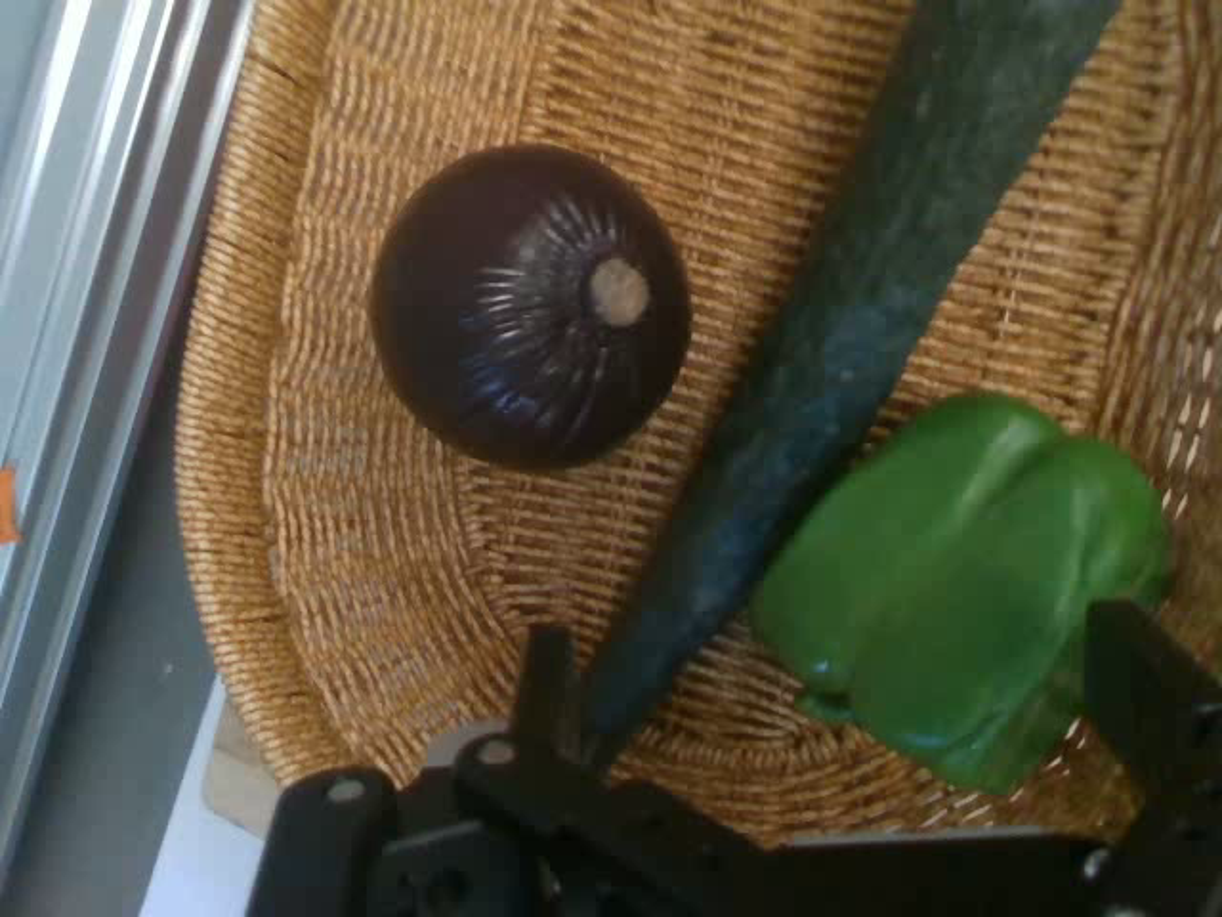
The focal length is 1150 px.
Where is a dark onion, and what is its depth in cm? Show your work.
Pixel: (529, 304)
Edge pixels: (415, 193), (643, 421)
Span in pixels = √((643 − 415)² + (421 − 193)²) = 322 px
Physical span ≈ 8.0 cm
Depth = focal length × physical span ÷ span in pixels = 1150 × 8.0 ÷ 322 = 28.6 cm
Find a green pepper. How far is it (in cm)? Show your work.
Pixel: (963, 585)
Edge pixels: (862, 727), (1068, 434)
Span in pixels = √((1068 − 862)² + (727 − 434)²) = 358 px
Physical span ≈ 7.7 cm
Depth = focal length × physical span ÷ span in pixels = 1150 × 7.7 ÷ 358 = 24.7 cm
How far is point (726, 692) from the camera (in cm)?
32.2
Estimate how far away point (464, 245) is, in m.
0.27
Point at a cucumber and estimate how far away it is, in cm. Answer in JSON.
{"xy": [860, 323], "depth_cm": 26.9}
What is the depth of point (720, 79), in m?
0.31
